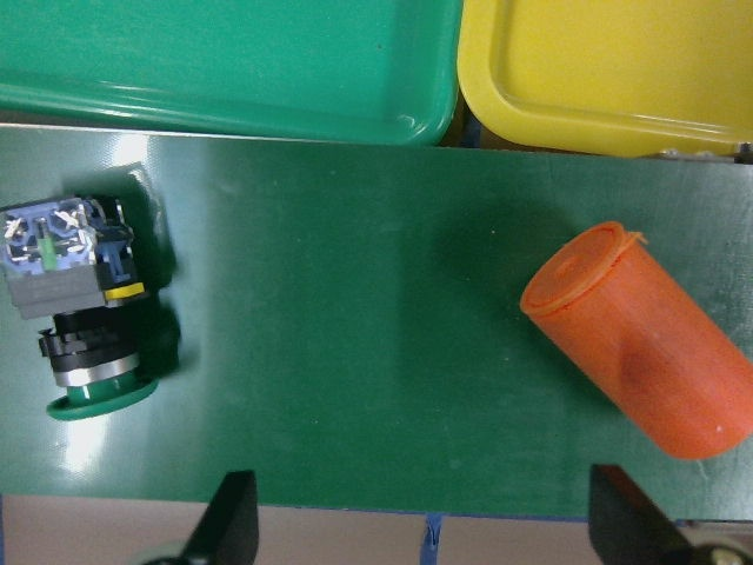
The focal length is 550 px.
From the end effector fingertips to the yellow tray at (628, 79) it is 23 cm.
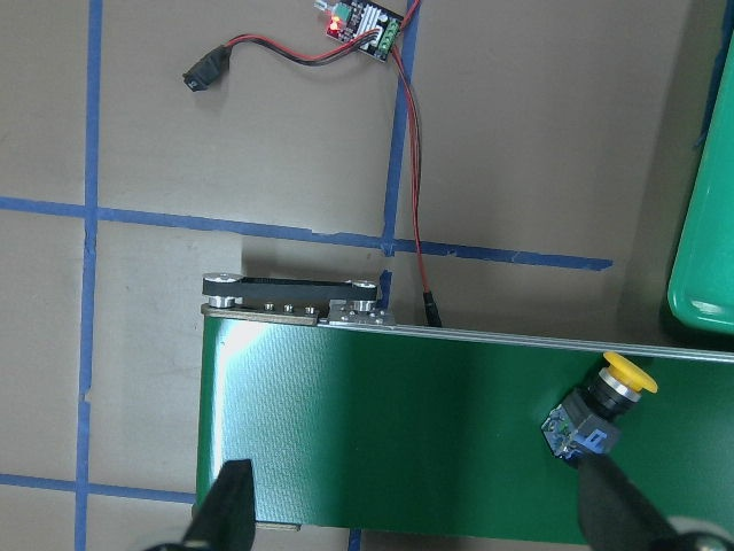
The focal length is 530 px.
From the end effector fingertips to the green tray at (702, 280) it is 38 cm.
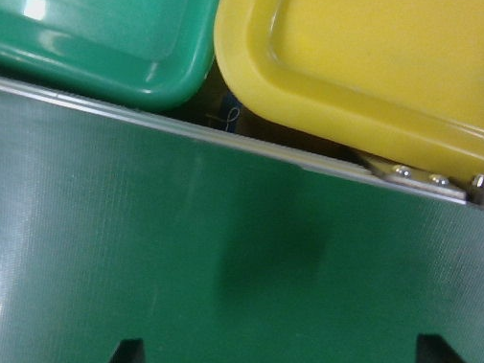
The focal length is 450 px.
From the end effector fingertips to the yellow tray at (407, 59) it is 15 cm.
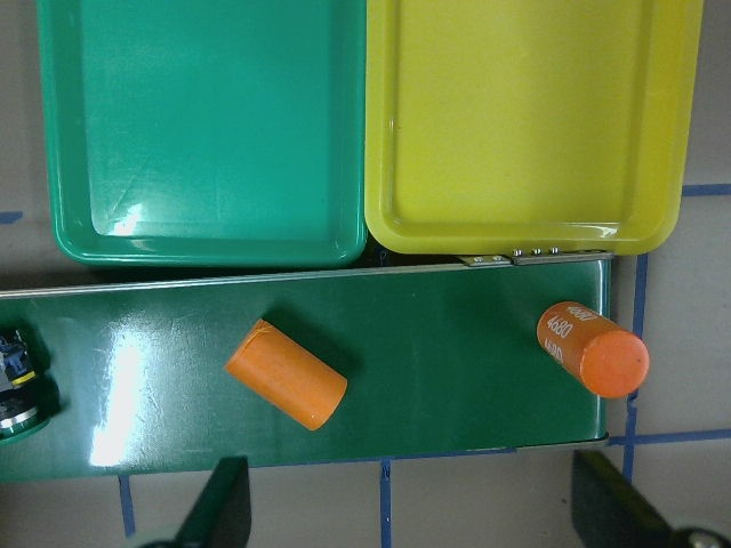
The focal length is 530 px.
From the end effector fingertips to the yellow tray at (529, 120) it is 37 cm.
